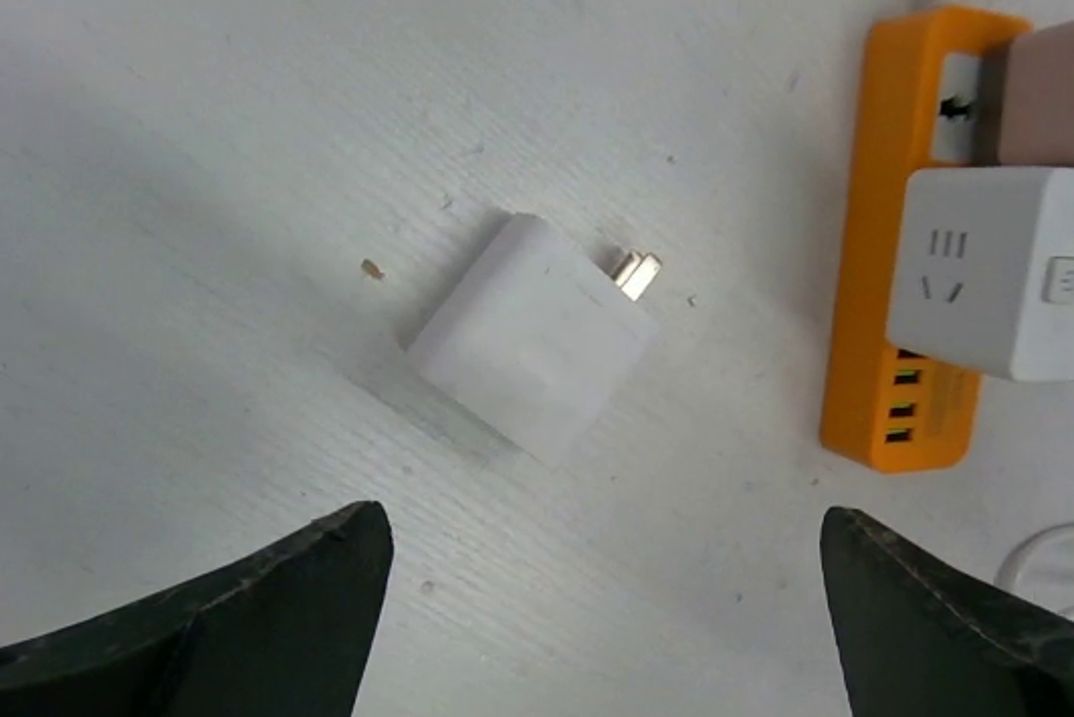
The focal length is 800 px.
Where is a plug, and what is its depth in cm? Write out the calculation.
Position in the image: (535, 338)
Endpoints: (476, 417), (591, 263)
Apparent size = √((591 - 476)² + (417 - 263)²) = 192 px
Real size ≈ 5.5 cm
Distance from the camera = focal length · real size / apparent size = 800 · 5.5 / 192 = 22.9 cm
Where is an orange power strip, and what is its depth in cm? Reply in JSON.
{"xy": [899, 413], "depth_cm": 29.1}
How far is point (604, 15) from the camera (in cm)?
23.9
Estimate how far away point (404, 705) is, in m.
0.277
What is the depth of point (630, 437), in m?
0.283
